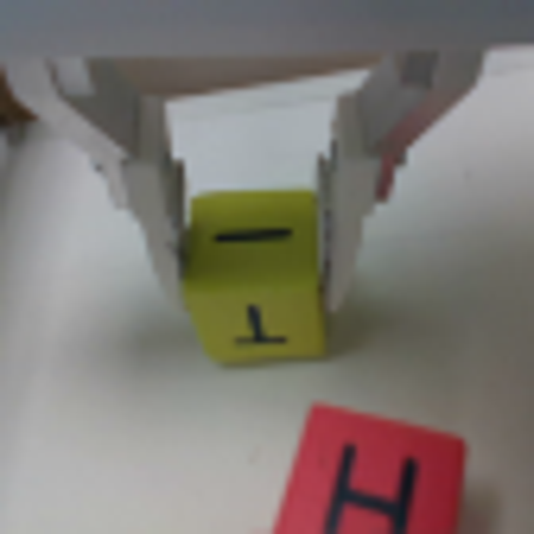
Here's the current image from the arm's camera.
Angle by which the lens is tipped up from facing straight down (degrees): 37
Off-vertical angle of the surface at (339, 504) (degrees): 89
